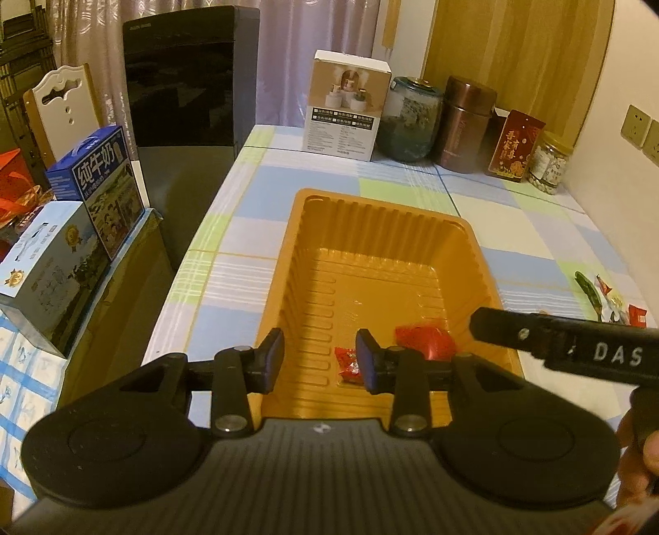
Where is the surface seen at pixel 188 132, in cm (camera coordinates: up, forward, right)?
(34.0, 71.5, -35.3)

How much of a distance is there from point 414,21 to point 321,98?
0.397 meters

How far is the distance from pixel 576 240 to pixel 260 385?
2.253 ft

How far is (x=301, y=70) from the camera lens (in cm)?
127.0

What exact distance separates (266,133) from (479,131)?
44.7cm

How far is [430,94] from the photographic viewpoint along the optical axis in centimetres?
49.3

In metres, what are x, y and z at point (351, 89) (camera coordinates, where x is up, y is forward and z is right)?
(0.290, 0.465, 0.053)

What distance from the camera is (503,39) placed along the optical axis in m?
0.455

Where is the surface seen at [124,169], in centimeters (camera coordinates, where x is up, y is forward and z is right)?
(23.7, 66.2, -51.4)

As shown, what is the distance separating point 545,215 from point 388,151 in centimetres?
37.1

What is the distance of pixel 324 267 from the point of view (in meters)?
0.352

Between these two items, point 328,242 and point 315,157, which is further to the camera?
point 315,157

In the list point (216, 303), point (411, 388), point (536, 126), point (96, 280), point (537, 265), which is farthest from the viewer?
point (96, 280)

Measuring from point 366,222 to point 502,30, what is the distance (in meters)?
0.580

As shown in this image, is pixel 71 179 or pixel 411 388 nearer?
pixel 411 388

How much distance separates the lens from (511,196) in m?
0.556

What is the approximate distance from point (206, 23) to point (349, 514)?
0.794m

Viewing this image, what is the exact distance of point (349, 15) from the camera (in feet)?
3.460

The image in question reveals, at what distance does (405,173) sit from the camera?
555 millimetres

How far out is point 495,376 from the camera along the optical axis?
7.7cm

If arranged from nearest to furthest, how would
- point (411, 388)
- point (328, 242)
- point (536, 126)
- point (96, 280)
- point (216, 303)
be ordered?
1. point (411, 388)
2. point (216, 303)
3. point (328, 242)
4. point (536, 126)
5. point (96, 280)

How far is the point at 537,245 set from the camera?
0.447 meters
